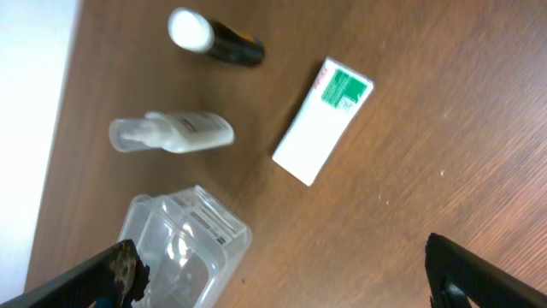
> Turn this picture through a half turn: is the white cap at (191, 29) then on the left or right of it?
Right.
> If a left-to-right scan line sweeps across the photo, does it pass the gripper before or after the white bottle at (183, 132)?
After.
